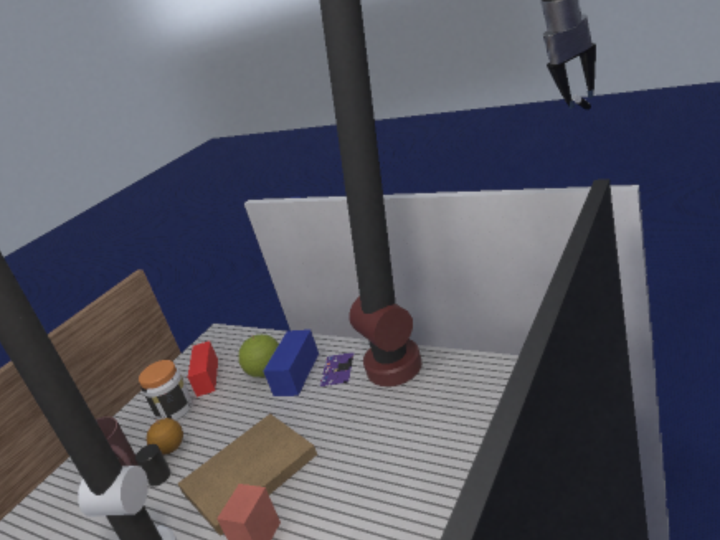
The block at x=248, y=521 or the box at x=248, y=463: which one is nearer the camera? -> the block
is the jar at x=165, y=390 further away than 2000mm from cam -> nope
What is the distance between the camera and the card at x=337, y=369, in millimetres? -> 1156mm
